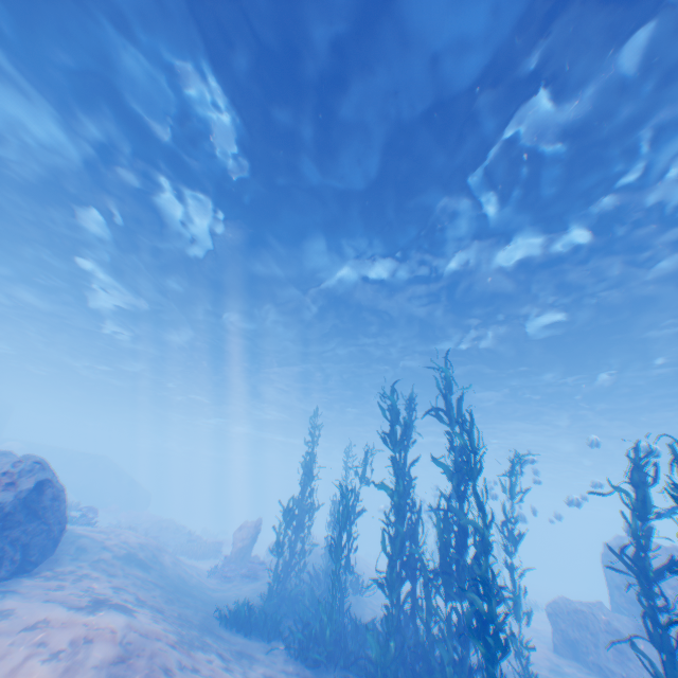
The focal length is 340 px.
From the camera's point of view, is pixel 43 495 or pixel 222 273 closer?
pixel 43 495

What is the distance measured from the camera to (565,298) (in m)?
14.1

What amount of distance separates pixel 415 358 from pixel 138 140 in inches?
657

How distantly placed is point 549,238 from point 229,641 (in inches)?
603

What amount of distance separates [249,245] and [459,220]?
821 cm

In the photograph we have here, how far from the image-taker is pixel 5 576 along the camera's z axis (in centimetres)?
805

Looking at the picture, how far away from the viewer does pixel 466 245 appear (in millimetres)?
12398

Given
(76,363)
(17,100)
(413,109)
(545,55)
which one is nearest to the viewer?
(545,55)

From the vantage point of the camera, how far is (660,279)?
40.9ft

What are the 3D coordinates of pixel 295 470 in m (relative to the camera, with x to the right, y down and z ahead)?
(-10.04, 30.13, 77.44)

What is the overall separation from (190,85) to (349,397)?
23464mm

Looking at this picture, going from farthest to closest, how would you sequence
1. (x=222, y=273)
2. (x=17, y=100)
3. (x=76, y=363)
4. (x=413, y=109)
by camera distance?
(x=76, y=363) > (x=222, y=273) > (x=17, y=100) > (x=413, y=109)

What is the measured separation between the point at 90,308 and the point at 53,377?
75.1 feet

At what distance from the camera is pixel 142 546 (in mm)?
13297

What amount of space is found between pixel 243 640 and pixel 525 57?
15958 millimetres

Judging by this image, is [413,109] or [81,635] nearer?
[81,635]

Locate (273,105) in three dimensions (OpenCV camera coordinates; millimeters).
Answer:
(-1755, -6293, 9133)

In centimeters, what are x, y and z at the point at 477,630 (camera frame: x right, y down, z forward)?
(275, 580, 673)

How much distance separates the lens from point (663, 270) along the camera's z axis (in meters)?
12.1

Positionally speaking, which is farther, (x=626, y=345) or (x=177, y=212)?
(x=626, y=345)

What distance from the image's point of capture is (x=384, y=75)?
26.8ft

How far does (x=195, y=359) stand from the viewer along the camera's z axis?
1032 inches

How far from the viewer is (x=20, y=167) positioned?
483 inches
